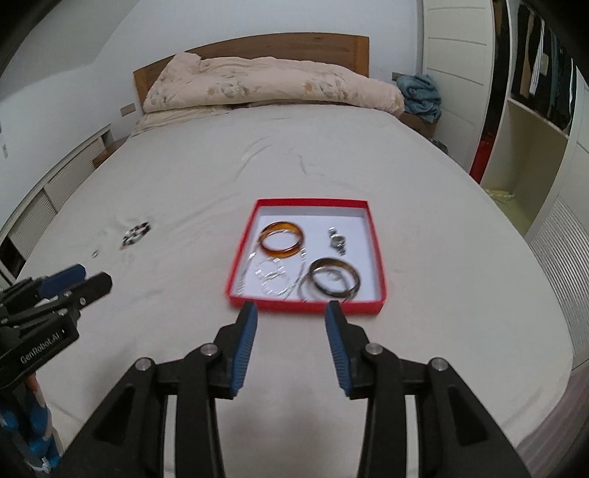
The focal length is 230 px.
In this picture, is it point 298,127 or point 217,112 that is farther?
point 217,112

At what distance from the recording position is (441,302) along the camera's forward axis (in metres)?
0.281

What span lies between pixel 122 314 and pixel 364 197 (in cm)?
52.3

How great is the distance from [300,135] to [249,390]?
778 mm

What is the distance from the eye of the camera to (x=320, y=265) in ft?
1.080

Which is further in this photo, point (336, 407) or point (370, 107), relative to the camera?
point (370, 107)

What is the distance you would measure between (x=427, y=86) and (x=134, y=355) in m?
1.946

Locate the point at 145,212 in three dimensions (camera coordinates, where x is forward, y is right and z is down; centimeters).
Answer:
(47.6, -36.3, -8.7)

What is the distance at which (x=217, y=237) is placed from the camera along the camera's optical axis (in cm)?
39.8

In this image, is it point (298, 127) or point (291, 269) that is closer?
point (291, 269)

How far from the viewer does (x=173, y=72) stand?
40.40 inches

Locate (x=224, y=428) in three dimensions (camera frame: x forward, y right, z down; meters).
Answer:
(0.189, -0.077, 0.207)

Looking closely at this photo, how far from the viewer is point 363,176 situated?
52.5 cm

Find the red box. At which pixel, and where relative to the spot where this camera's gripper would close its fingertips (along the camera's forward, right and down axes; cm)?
(305, 307), offset (14.4, 1.6, 3.8)

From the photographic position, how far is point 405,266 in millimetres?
332

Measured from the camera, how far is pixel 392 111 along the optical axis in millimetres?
1048

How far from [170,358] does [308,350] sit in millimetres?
185

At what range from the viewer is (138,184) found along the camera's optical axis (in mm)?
590
